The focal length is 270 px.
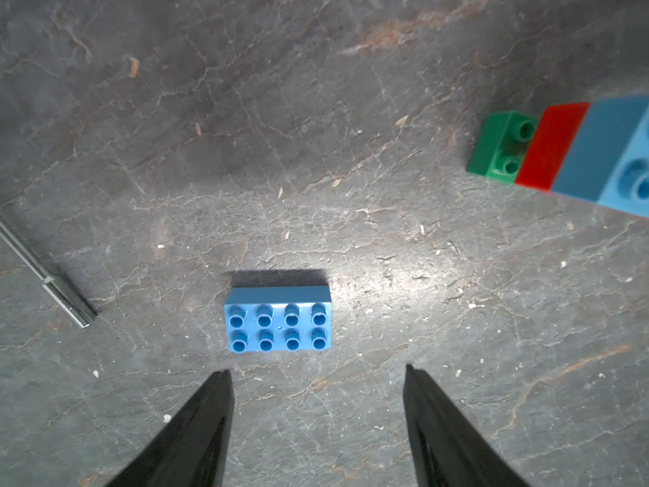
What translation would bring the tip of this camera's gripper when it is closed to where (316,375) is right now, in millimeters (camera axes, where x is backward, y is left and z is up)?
(-107, 3, -43)

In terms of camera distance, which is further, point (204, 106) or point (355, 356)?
point (355, 356)

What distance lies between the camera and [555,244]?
0.604 feet

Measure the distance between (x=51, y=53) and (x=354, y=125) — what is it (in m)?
0.155

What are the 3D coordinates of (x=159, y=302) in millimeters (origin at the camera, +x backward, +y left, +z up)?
(-174, 108, -36)

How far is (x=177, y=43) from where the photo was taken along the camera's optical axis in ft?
0.426

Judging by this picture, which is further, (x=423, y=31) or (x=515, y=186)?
(x=515, y=186)

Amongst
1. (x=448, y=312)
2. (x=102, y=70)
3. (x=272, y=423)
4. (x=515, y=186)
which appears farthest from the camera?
(x=272, y=423)

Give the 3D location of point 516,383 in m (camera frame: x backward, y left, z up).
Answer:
(-0.220, -0.149, -0.102)

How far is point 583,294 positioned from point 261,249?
22.5cm

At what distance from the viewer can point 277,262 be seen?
172 mm

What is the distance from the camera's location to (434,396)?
0.265 feet

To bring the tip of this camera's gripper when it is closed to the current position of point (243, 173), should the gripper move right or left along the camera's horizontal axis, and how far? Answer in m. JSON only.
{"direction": "left", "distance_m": 0.043}

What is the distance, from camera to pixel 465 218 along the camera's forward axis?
0.173m

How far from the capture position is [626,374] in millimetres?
227

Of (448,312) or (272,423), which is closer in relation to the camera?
(448,312)

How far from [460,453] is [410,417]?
1.24 inches

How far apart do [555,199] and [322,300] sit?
155mm

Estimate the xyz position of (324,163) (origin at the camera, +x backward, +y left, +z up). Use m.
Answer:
(-0.155, 0.000, 0.043)

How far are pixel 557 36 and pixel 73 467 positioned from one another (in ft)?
1.399

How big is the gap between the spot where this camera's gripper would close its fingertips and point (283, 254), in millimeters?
88

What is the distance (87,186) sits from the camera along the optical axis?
148mm

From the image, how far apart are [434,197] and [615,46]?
0.116 m

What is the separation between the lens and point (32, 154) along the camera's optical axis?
0.140 m

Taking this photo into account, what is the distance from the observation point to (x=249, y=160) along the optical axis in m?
0.151

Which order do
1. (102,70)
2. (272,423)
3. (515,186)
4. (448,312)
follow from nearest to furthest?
(102,70) < (515,186) < (448,312) < (272,423)

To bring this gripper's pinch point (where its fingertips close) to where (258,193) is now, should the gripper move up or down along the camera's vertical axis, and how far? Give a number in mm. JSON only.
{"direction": "up", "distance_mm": 76}
